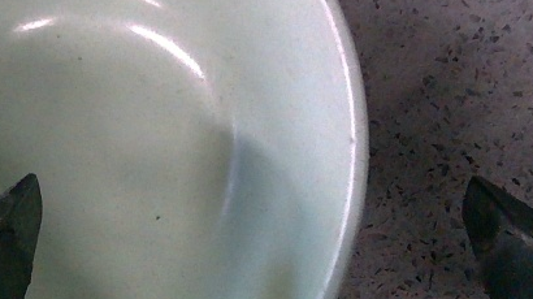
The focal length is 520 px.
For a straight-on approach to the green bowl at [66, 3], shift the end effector 0.047 m to the left and 0.011 m up.
